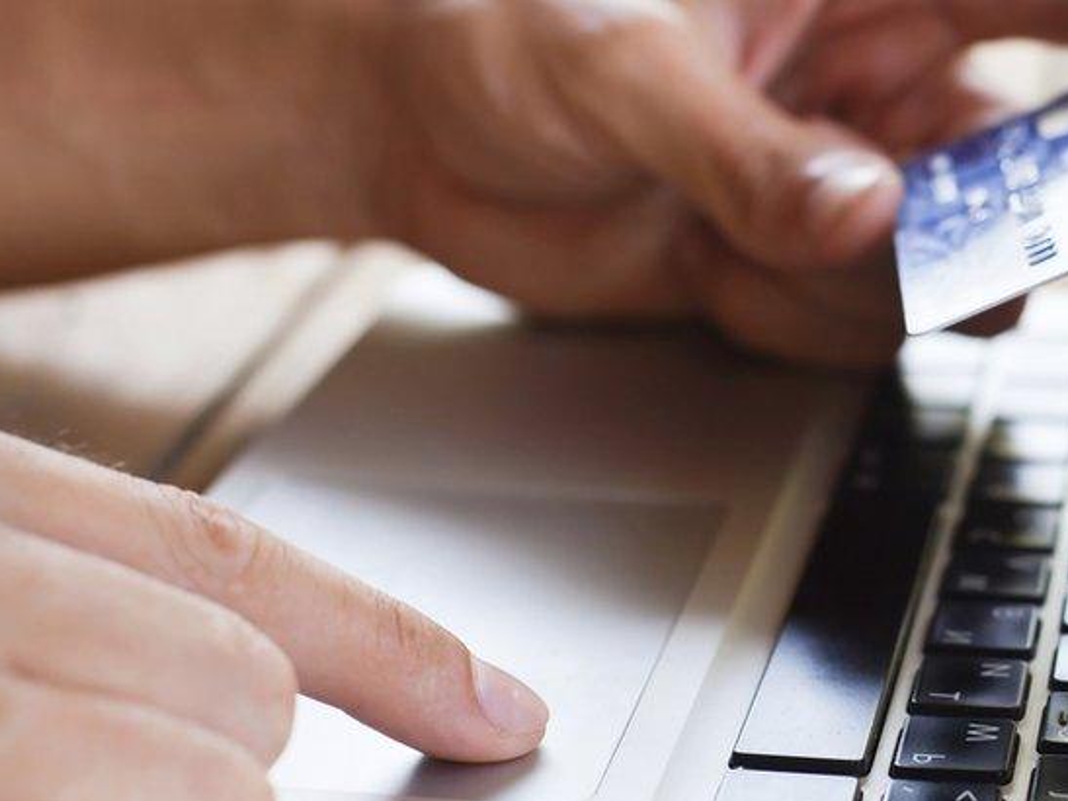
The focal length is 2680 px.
Input: Please report the distance between the lens and the space bar.
Options: 472 mm | 2201 mm | 1019 mm
Output: 472 mm
